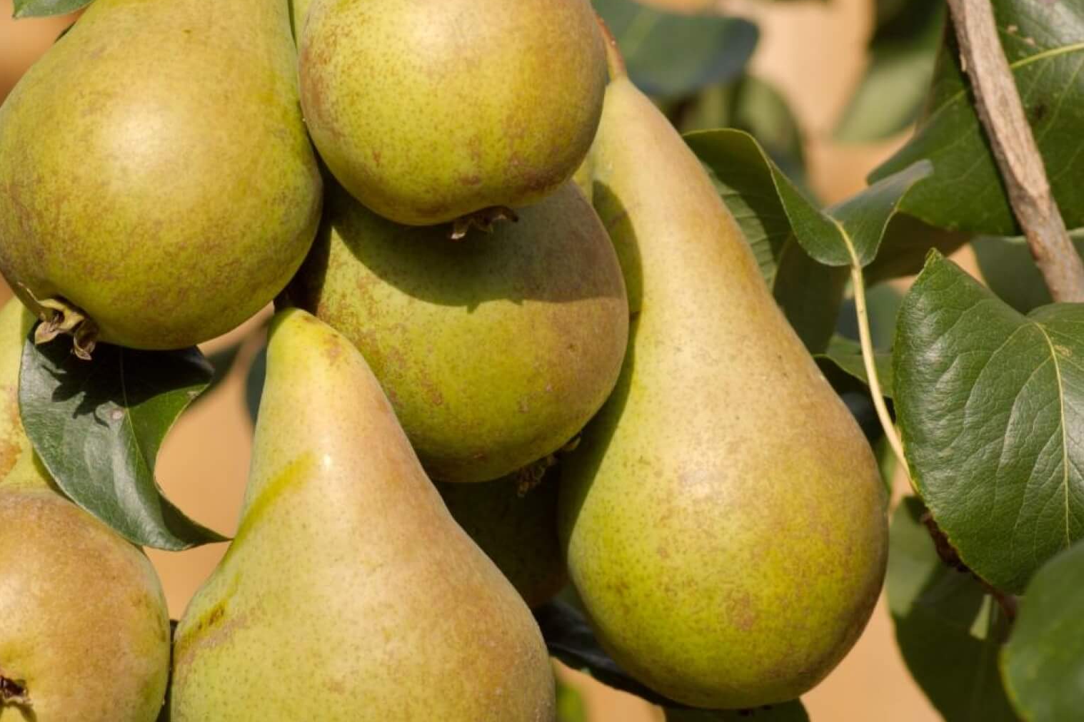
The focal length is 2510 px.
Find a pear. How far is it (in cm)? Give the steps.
Position in the image: (714, 454)
Edge pixels: (626, 80), (758, 700)
Span in the image = √((758 - 626)² + (700 - 80)²) = 634 px
Real span ≈ 12.1 cm
Depth = focal length × real span / span in the image = 2510 × 12.1 / 634 = 47.9 cm
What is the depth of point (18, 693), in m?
0.423
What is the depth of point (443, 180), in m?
0.426
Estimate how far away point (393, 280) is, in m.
0.453
